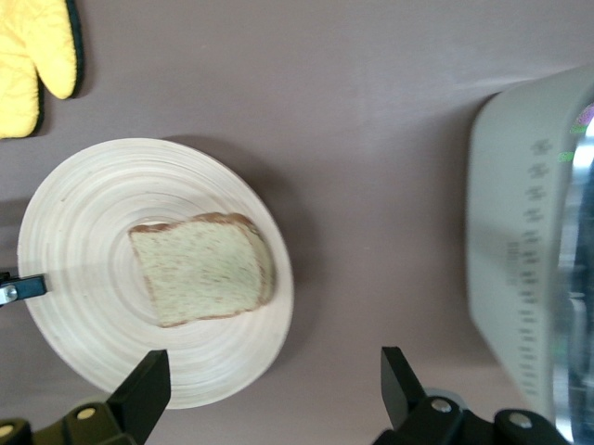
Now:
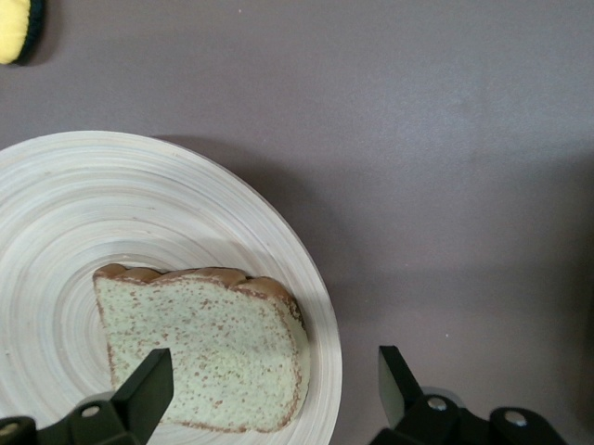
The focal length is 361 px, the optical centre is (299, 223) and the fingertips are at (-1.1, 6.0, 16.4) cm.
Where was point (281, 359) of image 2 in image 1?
[249, 260]
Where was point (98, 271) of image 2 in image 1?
[131, 229]
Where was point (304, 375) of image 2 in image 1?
[266, 268]
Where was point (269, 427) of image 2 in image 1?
[253, 307]
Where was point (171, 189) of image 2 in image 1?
[165, 168]
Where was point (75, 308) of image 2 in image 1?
[121, 258]
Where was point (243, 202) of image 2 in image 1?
[210, 168]
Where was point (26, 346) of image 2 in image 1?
[95, 289]
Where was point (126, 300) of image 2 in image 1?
[150, 244]
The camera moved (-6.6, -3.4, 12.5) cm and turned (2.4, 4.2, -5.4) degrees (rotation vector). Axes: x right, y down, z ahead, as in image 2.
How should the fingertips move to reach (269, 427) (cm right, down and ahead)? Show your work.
Same point in image 1: (253, 307)
Lens distortion: small
Without the rotation = (253, 307) rotated by (-2.4, -4.2, 5.4) degrees = (217, 318)
Parallax in y = 318 − 427 = -109 px
Pixels from centre = 318 − 223 = 95 px
Depth = (focal length × move down − pixels from centre × move ahead) ÷ parallax = (361 × (-3.4) − 95 × 12.5) ÷ (-109) = (-1227.4 − 1187.5) ÷ (-109) = -2414.9 ÷ (-109) = 22.2 cm
Right of the camera ≈ -1.8 cm
Down from the camera ≈ 12.7 cm
From the fingertips = (right, down, depth) − fingertips = (-1.8, 12.7, 22.2) − (-1.1, 6.0, 16.4) = (-0.7, 6.7, 5.8) cm
Between the fingers? no
